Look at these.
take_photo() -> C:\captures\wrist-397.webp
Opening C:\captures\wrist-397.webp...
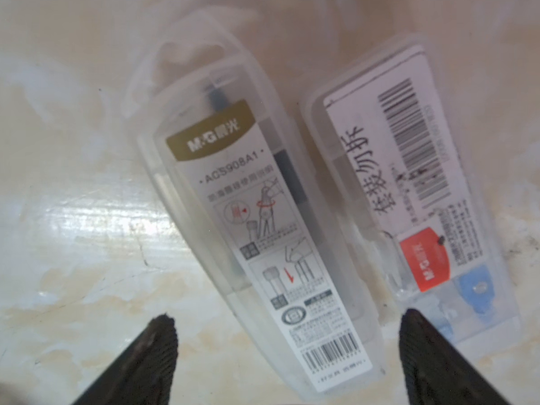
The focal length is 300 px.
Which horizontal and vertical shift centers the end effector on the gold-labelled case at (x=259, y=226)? left 10 millimetres and up 27 millimetres
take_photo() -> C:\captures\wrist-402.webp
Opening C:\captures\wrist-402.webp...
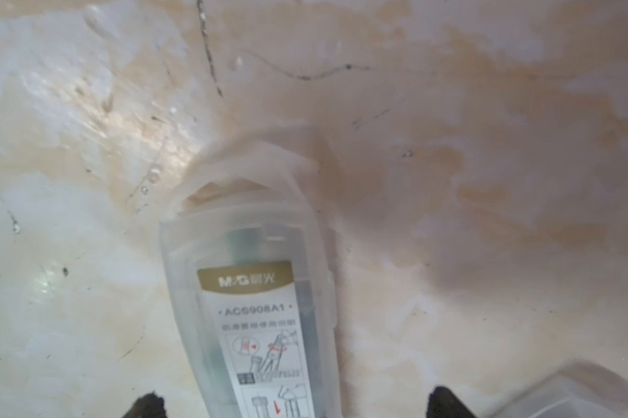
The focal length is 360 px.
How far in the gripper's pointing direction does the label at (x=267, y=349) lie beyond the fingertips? 13 millimetres
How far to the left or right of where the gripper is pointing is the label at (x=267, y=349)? left 9 millimetres
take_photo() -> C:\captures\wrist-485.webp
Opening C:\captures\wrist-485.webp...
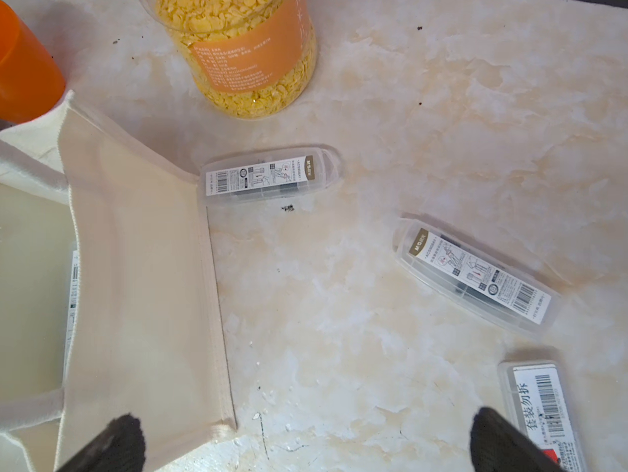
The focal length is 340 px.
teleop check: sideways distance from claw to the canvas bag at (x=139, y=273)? left 123 millimetres
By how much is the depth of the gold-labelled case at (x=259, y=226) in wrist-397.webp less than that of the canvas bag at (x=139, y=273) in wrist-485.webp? 148 millimetres
